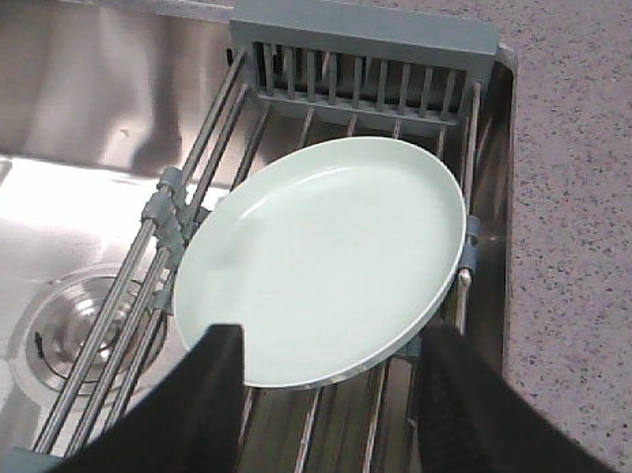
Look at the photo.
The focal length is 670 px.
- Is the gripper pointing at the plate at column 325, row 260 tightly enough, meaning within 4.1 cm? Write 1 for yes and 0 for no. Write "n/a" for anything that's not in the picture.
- 0
